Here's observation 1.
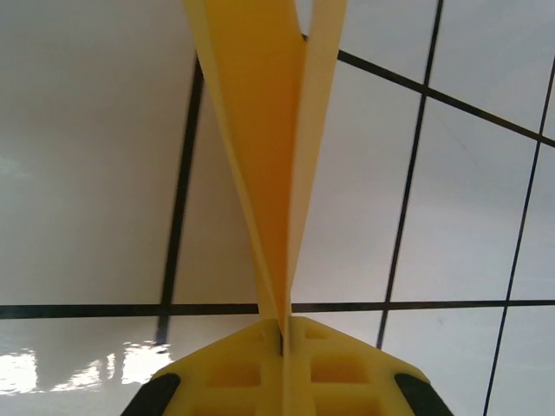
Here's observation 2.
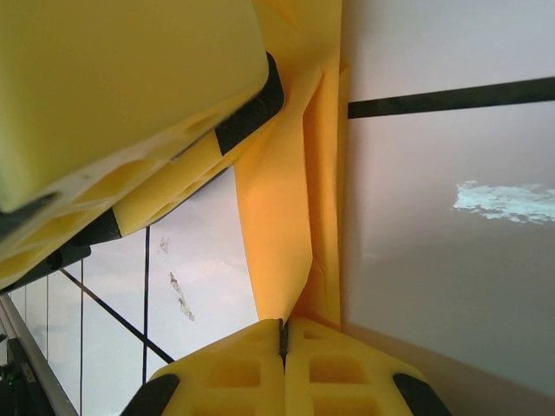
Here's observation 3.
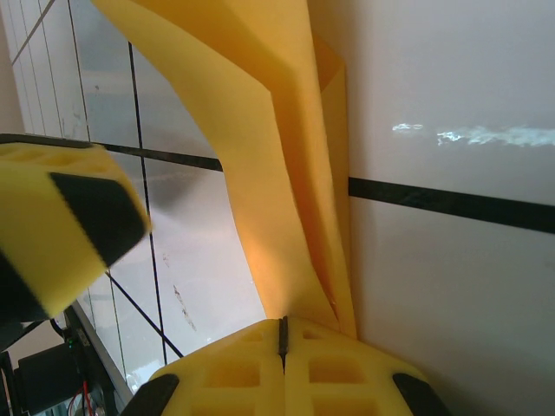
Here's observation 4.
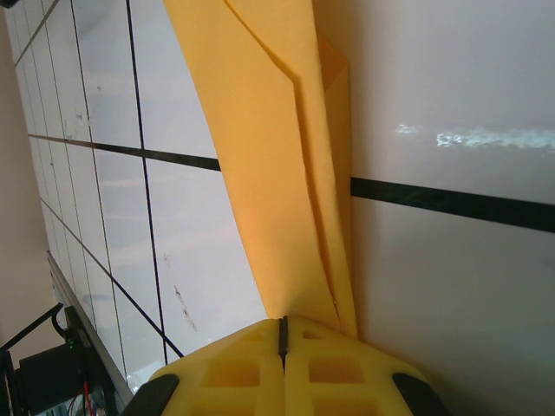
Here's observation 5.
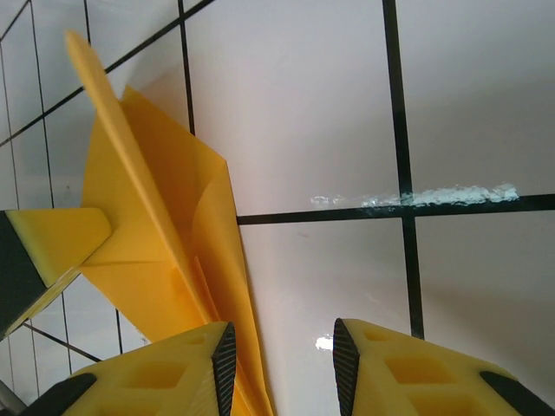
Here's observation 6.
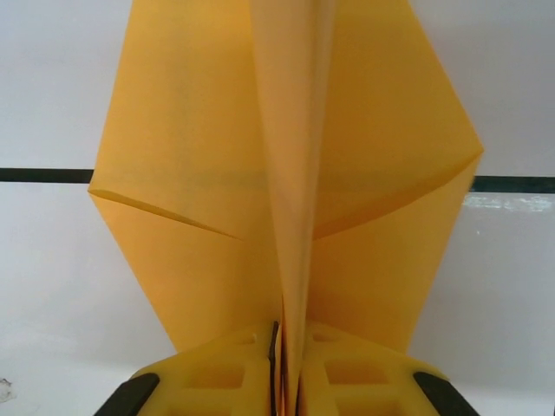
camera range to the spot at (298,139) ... 0.084 m
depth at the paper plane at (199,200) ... 0.090 m
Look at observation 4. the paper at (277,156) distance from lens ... 0.075 m
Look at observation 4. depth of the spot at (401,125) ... 0.063 m
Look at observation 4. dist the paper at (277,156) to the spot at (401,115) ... 0.027 m
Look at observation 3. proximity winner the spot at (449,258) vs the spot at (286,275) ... the spot at (449,258)
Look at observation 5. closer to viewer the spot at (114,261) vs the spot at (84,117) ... the spot at (114,261)
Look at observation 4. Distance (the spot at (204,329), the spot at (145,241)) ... 0.066 m
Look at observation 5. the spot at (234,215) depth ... 0.152 m
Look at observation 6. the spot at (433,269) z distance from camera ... 0.086 m
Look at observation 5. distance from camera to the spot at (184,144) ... 0.170 m
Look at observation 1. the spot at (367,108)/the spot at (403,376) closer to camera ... the spot at (403,376)
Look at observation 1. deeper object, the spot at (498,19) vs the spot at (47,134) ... the spot at (498,19)
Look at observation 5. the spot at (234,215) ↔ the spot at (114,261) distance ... 0.078 m
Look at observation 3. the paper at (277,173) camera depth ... 0.077 m
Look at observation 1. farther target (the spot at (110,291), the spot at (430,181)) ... the spot at (430,181)
